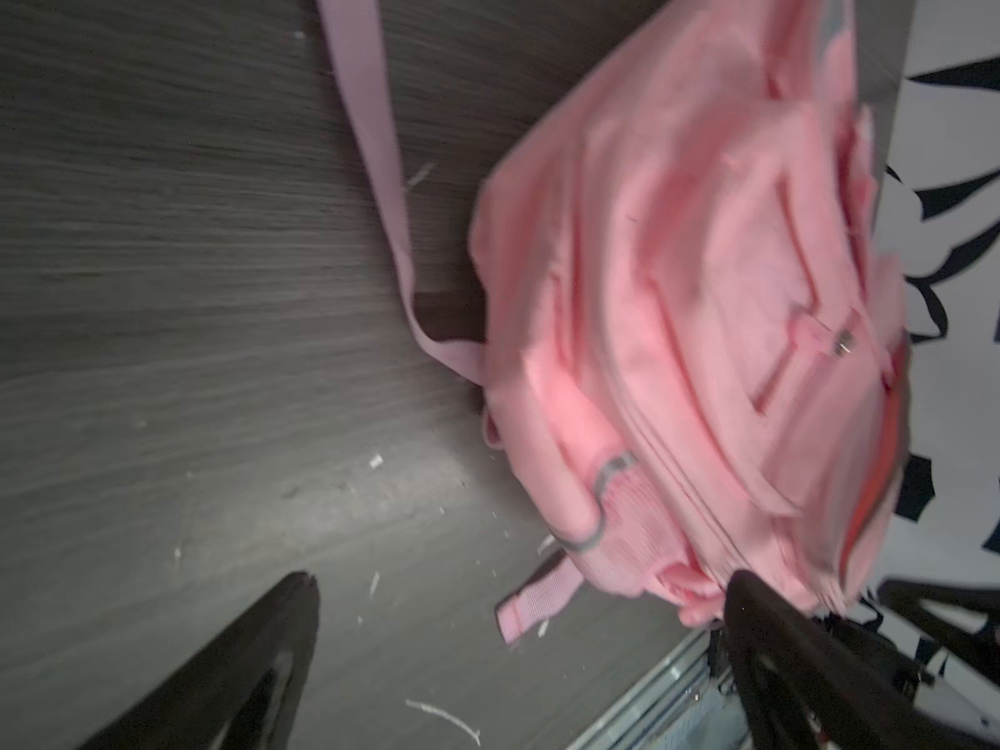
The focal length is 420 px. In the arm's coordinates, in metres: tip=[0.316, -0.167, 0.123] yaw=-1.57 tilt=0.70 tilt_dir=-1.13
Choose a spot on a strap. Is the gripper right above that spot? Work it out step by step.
Strap: at (364, 27)
Going straight down, the gripper lands at: (351, 447)
Error right in the image ~ 0.013 m
Error up in the image ~ 0.152 m
Image right, in the arm's axes = (cos(yaw), sin(yaw)) = (cos(-1.57), sin(-1.57)) = (0.001, -1.000)
Image up, in the arm's axes = (-sin(yaw), cos(yaw)) = (1.000, 0.001)
Move = error right * image right + error up * image up = 0.013 * (0.001, -1.000) + 0.152 * (1.000, 0.001) = (0.152, -0.013) m
Target = tip + move = (0.316, -0.167) + (0.152, -0.013) = (0.468, -0.180) m
Distance to move = sqrt(0.152**2 + (-0.013)**2) = 0.153 m
Lined up (within 0.02 m)? 0.153 >= 0.02, so no
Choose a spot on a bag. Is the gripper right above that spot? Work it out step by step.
Bag: at (685, 368)
Going straight down, the gripper lands at: (351, 447)
Error right in the image ~ 0.101 m
Error up in the image ~ 0.034 m
Image right, in the arm's axes = (cos(yaw), sin(yaw)) = (cos(-1.57), sin(-1.57)) = (0.001, -1.000)
Image up, in the arm's axes = (-sin(yaw), cos(yaw)) = (1.000, 0.001)
Move = error right * image right + error up * image up = 0.101 * (0.001, -1.000) + 0.034 * (1.000, 0.001) = (0.034, -0.101) m
Target = tip + move = (0.316, -0.167) + (0.034, -0.101) = (0.350, -0.268) m
Distance to move = sqrt(0.034**2 + (-0.101)**2) = 0.107 m
Lined up (within 0.02 m)? 0.107 >= 0.02, so no
